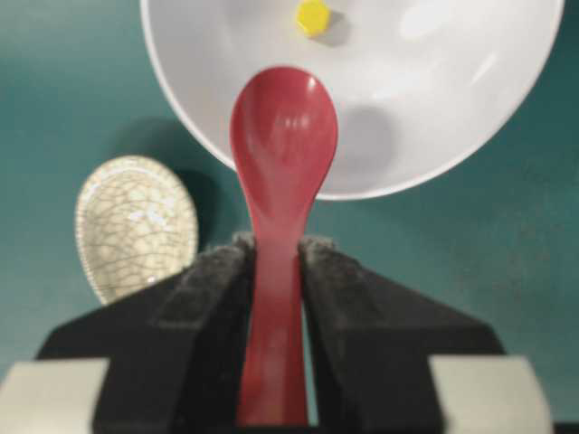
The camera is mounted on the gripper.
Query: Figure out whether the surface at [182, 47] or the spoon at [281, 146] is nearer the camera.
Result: the spoon at [281, 146]
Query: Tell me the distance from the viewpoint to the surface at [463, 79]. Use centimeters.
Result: around 23.7 cm
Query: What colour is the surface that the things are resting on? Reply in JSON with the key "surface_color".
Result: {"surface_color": "dark green"}
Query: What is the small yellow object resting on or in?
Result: The small yellow object is in the white dish.
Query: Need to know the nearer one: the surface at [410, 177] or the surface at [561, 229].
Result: the surface at [410, 177]
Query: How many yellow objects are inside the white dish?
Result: There is one yellow object inside the white dish.
